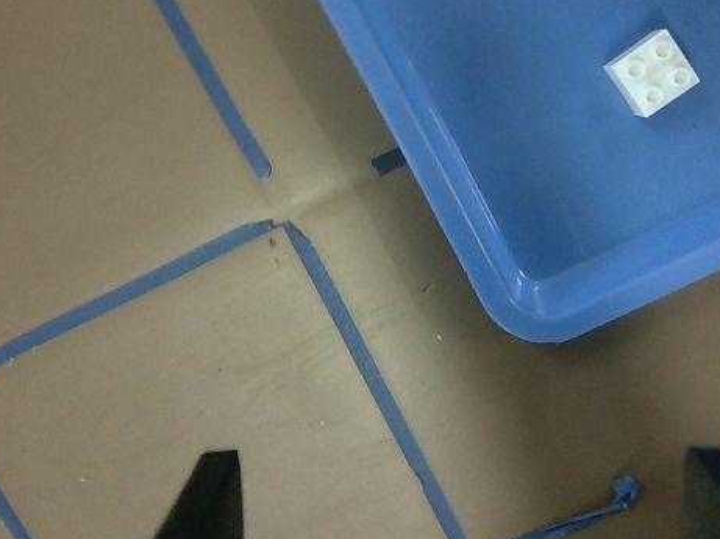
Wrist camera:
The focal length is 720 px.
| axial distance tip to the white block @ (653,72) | 22 cm |
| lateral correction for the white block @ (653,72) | Right |
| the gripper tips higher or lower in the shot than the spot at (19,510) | Higher |
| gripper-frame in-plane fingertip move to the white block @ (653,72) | Right by 11 cm, up by 10 cm |
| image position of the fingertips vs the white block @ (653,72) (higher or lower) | Lower |
